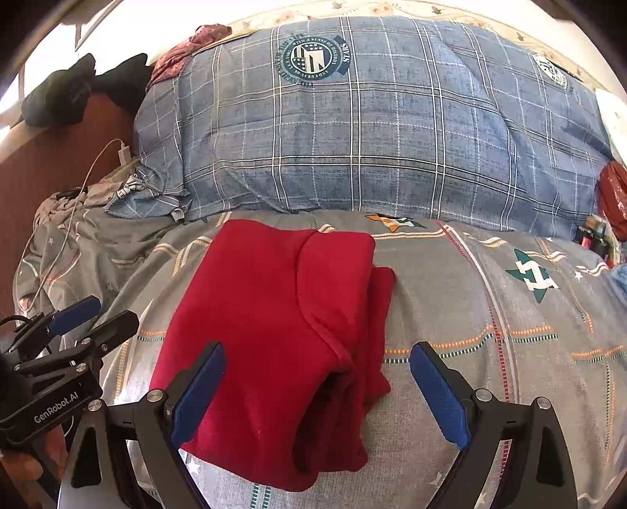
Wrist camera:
Out of the point at (430, 114) and the point at (125, 177), which is closer in?
[1] the point at (125, 177)
[2] the point at (430, 114)
Answer: 2
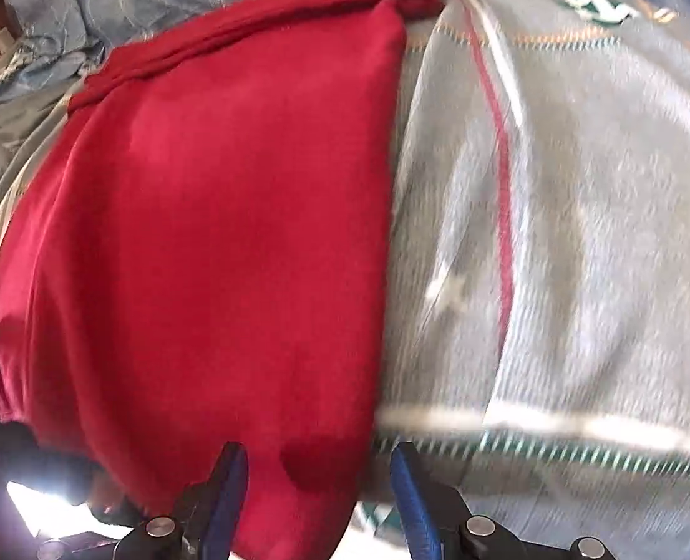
Out of the point at (263, 35) and the point at (567, 338), which is closer in?
[1] the point at (263, 35)
[2] the point at (567, 338)
Answer: 2
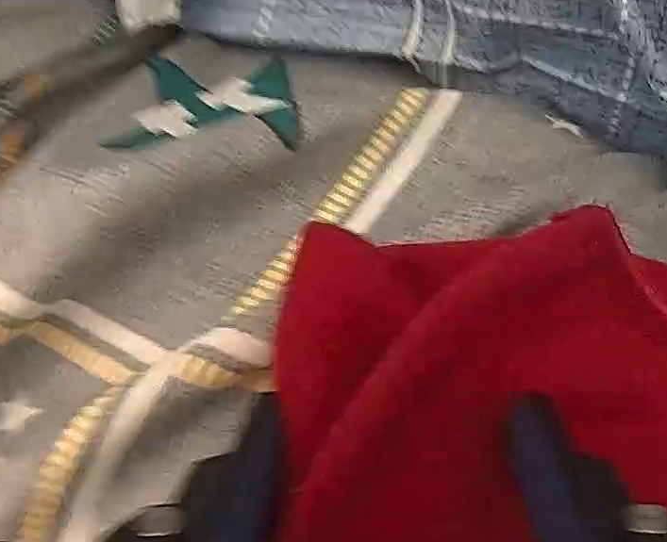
Out of the point at (381, 393) and the point at (51, 259), which is closer in?
[1] the point at (51, 259)
[2] the point at (381, 393)
Answer: 2
